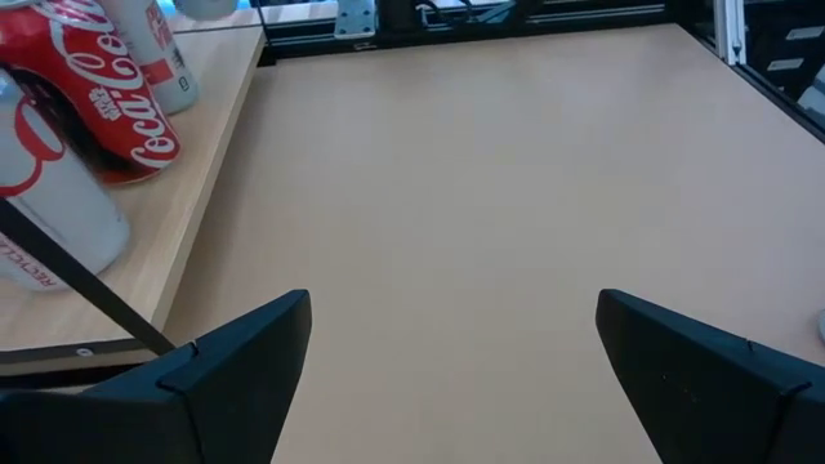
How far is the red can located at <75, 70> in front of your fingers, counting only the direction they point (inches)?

6.1 in

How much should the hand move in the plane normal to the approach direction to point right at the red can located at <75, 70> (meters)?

left 0.203 m, up 0.064 m

